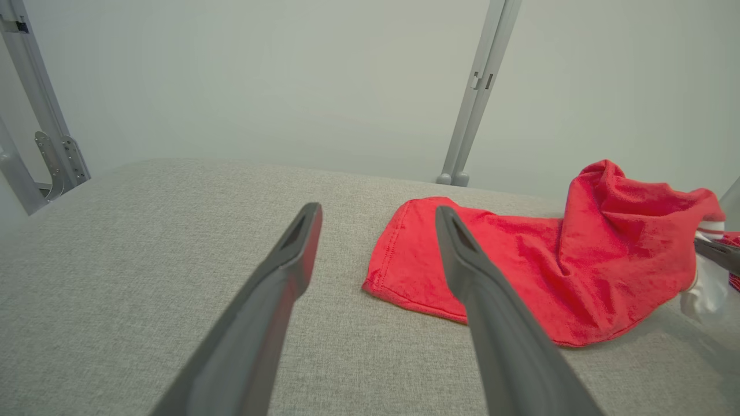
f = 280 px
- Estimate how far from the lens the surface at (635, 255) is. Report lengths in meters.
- 0.249 m
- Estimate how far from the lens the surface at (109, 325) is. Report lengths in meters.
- 0.184 m
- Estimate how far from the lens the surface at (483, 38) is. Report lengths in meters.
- 0.586 m
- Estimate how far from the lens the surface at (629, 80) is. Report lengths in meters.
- 0.642 m
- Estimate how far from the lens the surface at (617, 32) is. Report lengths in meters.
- 0.589 m
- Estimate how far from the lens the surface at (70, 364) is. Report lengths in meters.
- 0.161 m
